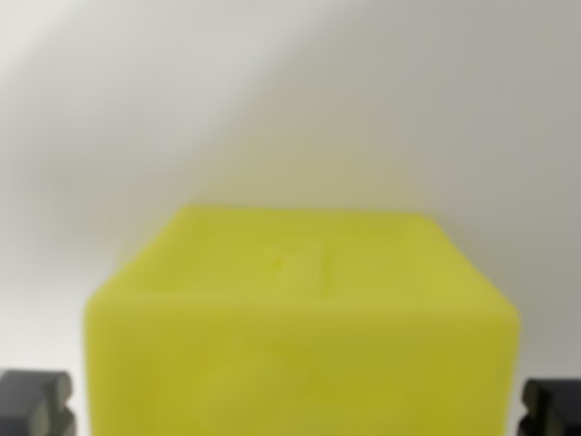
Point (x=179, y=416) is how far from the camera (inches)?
The camera is 3.1 in from point (x=179, y=416).
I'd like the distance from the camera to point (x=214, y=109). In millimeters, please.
About 120 mm from the camera.
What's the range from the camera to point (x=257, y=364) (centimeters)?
7.6 cm from the camera.
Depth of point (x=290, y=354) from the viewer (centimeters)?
7.5 cm.
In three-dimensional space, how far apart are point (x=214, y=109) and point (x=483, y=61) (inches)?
Approximately 2.2 in.
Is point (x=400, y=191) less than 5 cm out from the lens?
no
